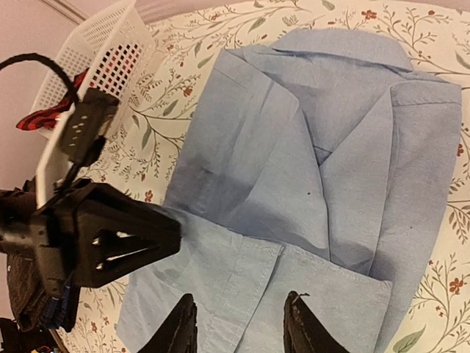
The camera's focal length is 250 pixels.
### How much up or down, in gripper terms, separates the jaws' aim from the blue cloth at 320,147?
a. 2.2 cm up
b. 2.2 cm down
a

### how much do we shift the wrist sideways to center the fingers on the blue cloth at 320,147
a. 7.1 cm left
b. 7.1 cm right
b

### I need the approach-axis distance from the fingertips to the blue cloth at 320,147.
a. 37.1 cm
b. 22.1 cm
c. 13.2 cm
c

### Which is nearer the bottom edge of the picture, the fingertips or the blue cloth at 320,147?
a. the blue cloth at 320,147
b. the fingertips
b

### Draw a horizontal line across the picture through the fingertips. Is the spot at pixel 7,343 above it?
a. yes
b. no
b

